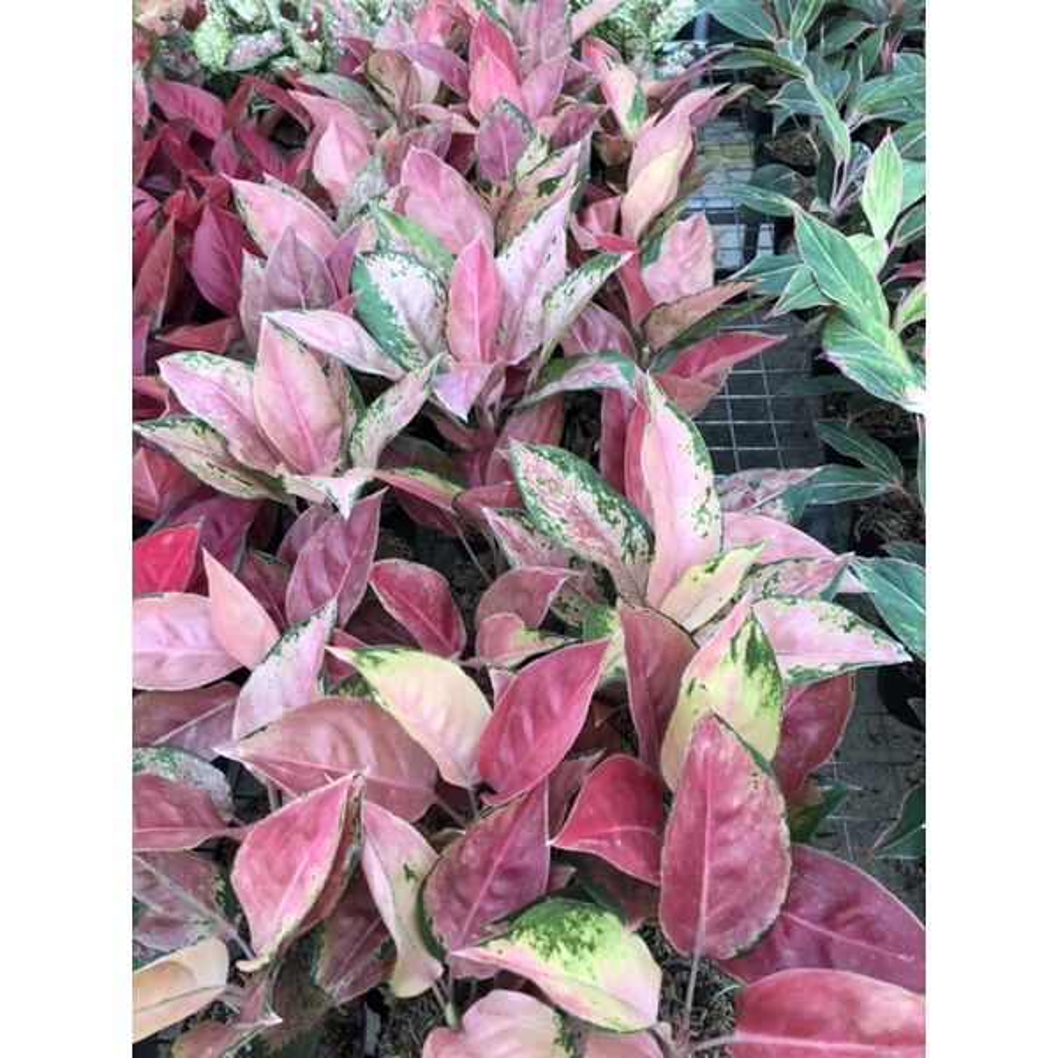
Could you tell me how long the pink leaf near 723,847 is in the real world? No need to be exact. 147 mm
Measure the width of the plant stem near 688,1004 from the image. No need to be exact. 6 mm
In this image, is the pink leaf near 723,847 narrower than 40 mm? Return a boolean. false
